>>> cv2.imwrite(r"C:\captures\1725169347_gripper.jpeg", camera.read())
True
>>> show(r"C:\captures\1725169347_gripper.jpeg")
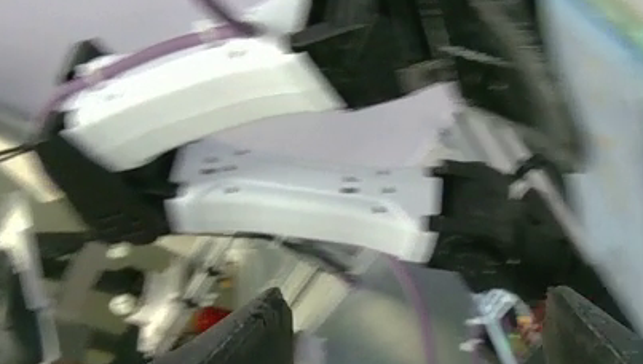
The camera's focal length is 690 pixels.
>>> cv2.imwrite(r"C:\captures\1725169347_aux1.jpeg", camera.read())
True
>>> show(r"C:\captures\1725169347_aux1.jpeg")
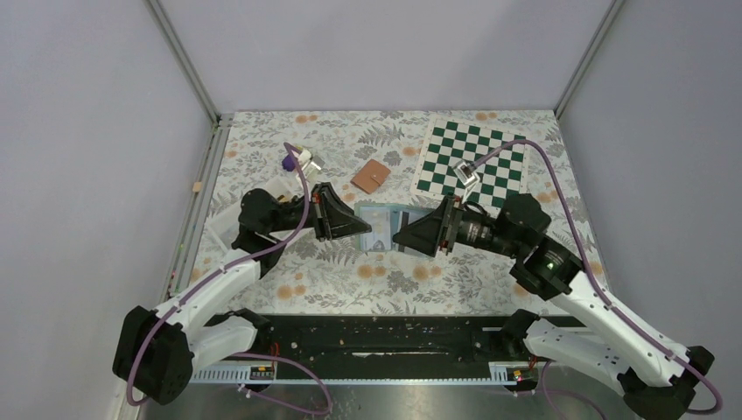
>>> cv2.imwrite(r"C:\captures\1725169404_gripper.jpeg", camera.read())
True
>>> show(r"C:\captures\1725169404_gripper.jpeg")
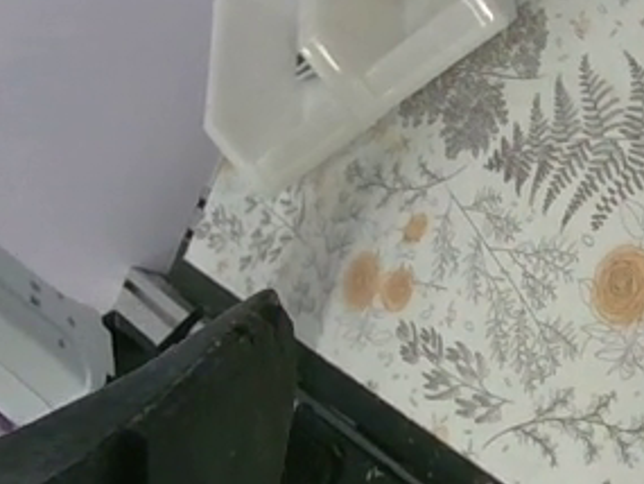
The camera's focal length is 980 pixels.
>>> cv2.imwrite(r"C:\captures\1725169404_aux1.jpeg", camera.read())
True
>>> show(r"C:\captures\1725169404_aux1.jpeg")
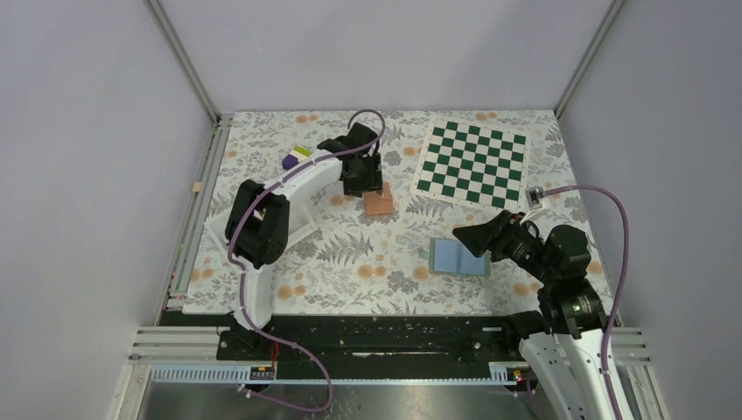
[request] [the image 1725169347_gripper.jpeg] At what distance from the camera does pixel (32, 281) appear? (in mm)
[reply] 702 mm.
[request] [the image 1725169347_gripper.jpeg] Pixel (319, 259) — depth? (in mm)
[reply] Looks like 907 mm.
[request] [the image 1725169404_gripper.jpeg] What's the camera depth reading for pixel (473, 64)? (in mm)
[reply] I'd estimate 602 mm.
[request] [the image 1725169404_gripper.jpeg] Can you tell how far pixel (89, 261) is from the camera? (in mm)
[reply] About 921 mm.
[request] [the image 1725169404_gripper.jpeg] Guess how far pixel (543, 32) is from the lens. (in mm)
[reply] Roughly 555 mm.
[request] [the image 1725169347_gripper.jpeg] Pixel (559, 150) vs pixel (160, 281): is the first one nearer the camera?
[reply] yes
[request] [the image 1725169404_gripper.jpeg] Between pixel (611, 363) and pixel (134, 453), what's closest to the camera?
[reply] Pixel (134, 453) is the nearer one.
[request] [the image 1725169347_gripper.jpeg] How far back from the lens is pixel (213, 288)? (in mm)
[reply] 1423 mm or so.
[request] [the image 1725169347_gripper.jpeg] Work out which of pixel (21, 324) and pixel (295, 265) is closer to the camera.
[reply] Pixel (21, 324) is closer to the camera.
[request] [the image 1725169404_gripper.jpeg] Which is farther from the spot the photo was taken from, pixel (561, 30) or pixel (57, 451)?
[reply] I'd go with pixel (561, 30).
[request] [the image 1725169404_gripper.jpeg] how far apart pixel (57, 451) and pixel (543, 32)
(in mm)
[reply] ~507 mm
